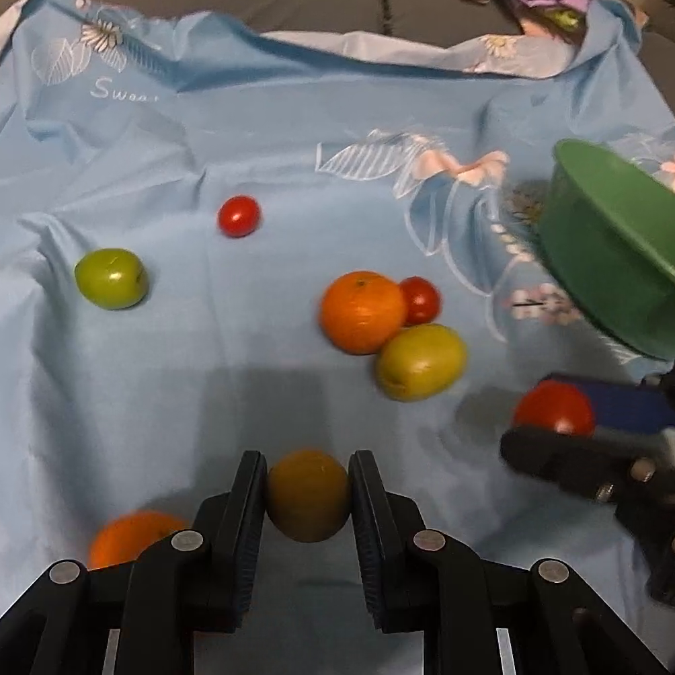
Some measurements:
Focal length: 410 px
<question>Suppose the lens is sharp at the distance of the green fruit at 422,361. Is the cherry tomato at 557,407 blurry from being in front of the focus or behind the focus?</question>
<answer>in front of the focus</answer>
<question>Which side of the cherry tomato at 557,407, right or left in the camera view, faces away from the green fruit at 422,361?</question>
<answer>right</answer>
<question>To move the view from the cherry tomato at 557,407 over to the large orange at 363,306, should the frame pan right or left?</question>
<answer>left</answer>
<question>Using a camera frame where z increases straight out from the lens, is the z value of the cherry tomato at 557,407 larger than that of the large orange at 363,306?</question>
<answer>no</answer>
